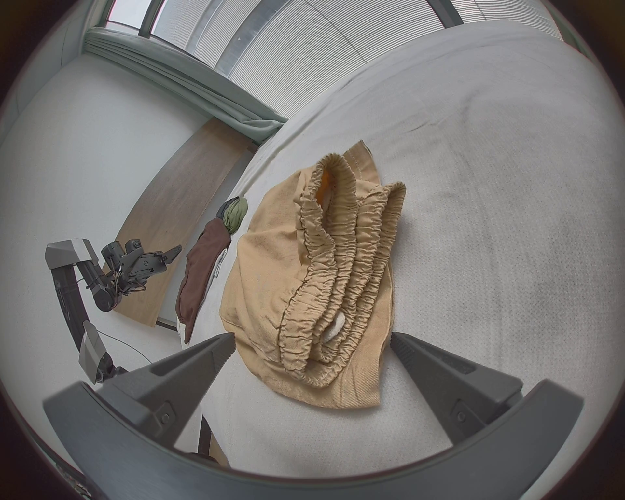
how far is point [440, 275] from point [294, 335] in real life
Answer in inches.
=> 3.7 in
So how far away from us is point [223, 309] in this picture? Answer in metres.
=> 0.194 m
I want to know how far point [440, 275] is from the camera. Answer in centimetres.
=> 8.3 cm
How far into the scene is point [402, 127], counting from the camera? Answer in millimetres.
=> 157 mm
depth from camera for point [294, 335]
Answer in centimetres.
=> 9.6 cm
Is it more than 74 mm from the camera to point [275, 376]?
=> yes
